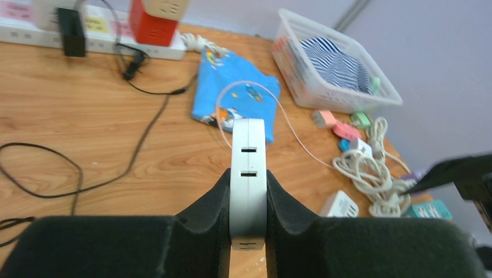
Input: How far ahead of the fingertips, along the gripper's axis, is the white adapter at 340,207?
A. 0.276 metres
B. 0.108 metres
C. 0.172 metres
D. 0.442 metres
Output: B
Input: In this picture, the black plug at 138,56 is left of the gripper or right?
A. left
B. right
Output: A
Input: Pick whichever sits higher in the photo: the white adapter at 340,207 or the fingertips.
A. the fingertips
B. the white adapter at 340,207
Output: A
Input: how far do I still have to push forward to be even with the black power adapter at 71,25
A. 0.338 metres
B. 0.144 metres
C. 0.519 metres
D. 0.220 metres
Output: D
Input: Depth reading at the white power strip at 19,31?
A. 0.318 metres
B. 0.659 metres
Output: A
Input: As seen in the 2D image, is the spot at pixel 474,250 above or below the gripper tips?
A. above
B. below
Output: B
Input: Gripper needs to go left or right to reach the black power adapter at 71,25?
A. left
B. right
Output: A
